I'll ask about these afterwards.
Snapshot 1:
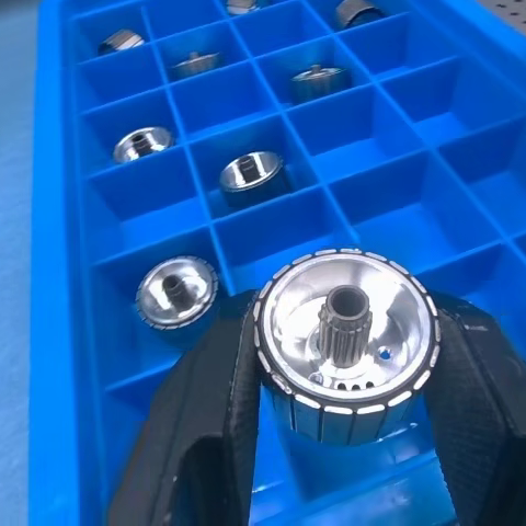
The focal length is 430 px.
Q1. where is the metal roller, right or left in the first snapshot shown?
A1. right

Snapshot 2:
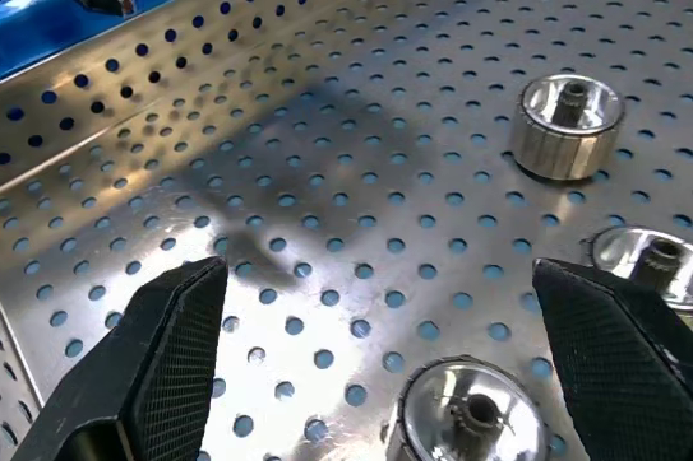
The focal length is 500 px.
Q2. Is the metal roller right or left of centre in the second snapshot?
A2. right

